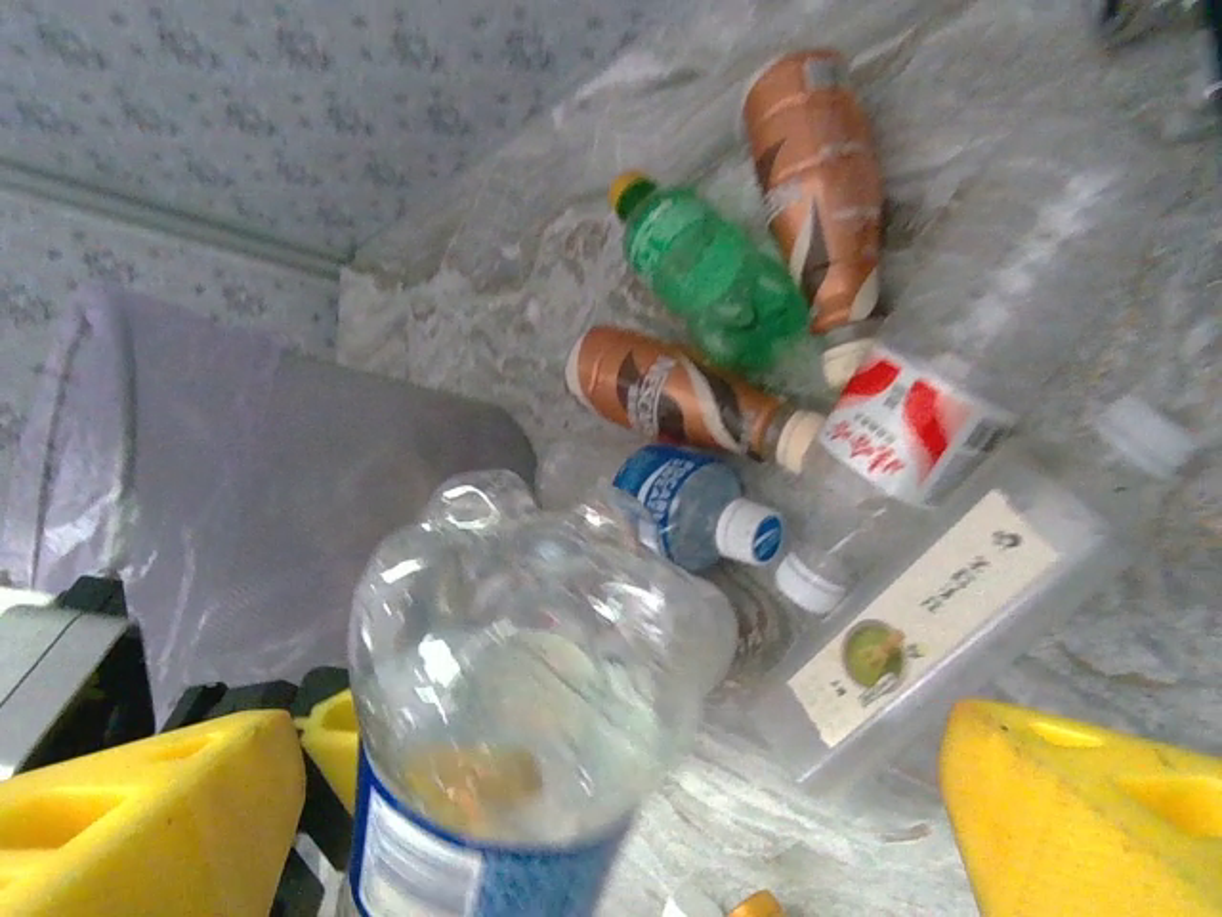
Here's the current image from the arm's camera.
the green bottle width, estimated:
0.06 m
